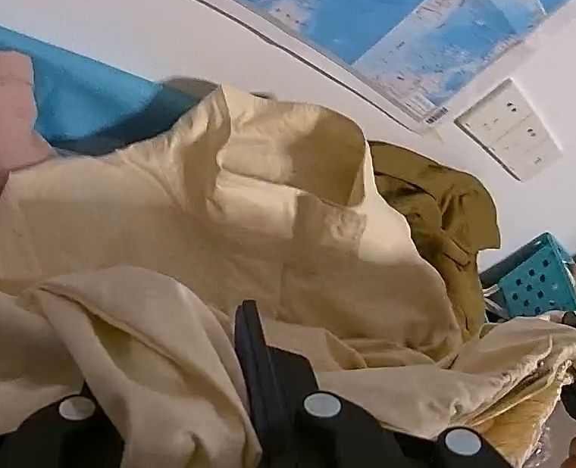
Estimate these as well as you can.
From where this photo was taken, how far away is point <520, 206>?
Its depth is about 77.4 centimeters.
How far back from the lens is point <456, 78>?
It's 46.6 centimeters away.
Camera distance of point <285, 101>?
Estimated at 40.6 centimeters.
